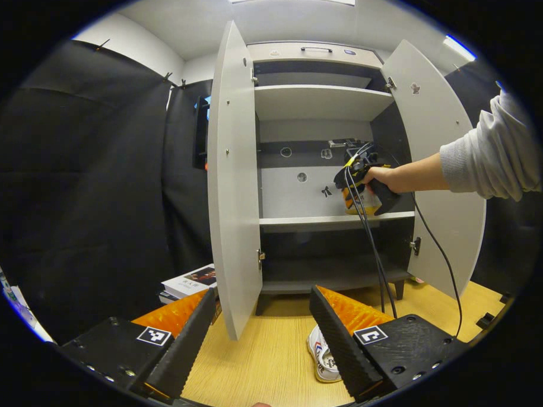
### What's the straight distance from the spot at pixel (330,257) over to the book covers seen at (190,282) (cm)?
48.7 cm

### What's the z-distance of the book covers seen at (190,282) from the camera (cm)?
47.7 cm

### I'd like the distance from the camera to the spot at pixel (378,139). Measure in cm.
61.2 cm

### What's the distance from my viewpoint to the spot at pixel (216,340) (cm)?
33.6 cm

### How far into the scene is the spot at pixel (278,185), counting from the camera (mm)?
692 mm

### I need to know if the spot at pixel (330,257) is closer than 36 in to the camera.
yes

